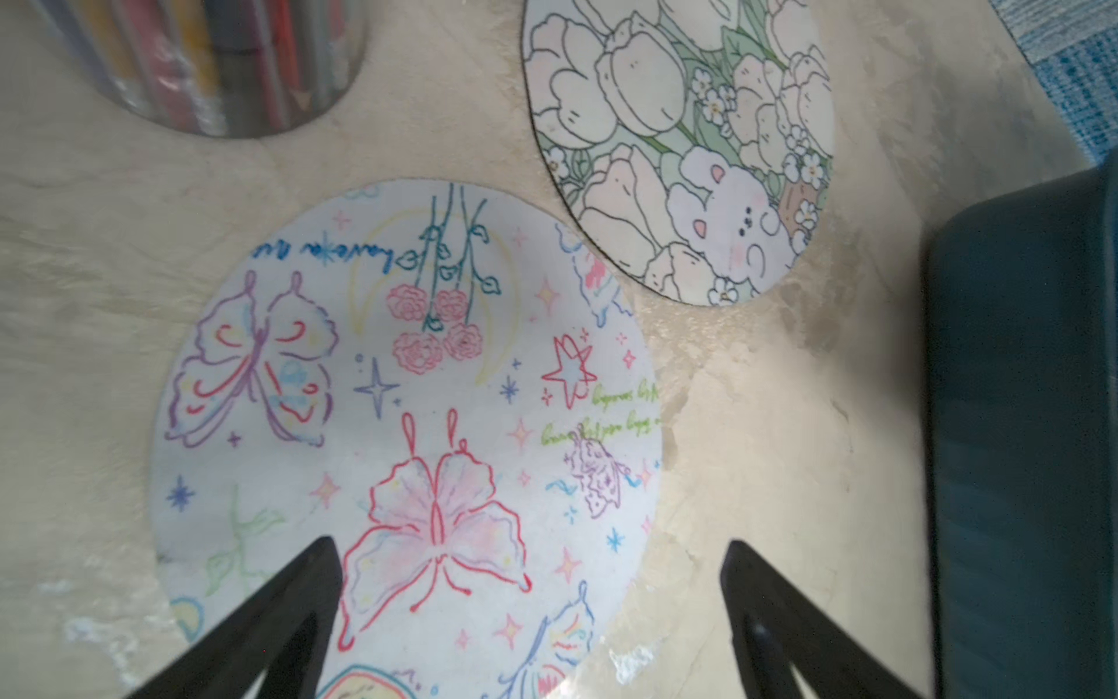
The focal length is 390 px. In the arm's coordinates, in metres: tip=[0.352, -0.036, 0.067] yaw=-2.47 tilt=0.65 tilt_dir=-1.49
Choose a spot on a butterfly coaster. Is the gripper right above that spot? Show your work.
Butterfly coaster: at (413, 396)
Going straight down, the gripper lands at: (491, 500)
Offset right in the image ≈ -0.027 m
Offset up in the image ≈ 0.035 m
Image right, in the arm's axes = (cos(yaw), sin(yaw)) = (cos(-2.47), sin(-2.47)) = (-0.783, -0.622)
Image up, in the arm's axes = (-sin(yaw), cos(yaw)) = (0.622, -0.783)
Move = offset right × image right + offset up × image up = -0.027 × (-0.783, -0.622) + 0.035 × (0.622, -0.783) = (0.043, -0.011) m
Goal = tip + move = (0.352, -0.036) + (0.043, -0.011) = (0.395, -0.047) m
Length of the move = √(0.043² + (-0.011)²) = 0.044 m
Lined up (within 0.02 m)? 0.044 ≥ 0.02, so no
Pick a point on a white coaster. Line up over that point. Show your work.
White coaster: at (681, 93)
Going straight down, the gripper lands at: (491, 500)
Offset right in the image ≈ 0.082 m
Offset up in the image ≈ 0.155 m
Image right, in the arm's axes = (cos(yaw), sin(yaw)) = (cos(-2.47), sin(-2.47)) = (-0.783, -0.622)
Image up, in the arm's axes = (-sin(yaw), cos(yaw)) = (0.622, -0.783)
Move = offset right × image right + offset up × image up = 0.082 × (-0.783, -0.622) + 0.155 × (0.622, -0.783) = (0.032, -0.172) m
Goal = tip + move = (0.352, -0.036) + (0.032, -0.172) = (0.384, -0.208) m
Length of the move = √(0.032² + (-0.172)²) = 0.175 m
Lined up before the move (within 0.02 m)? 0.175 ≥ 0.02, so no
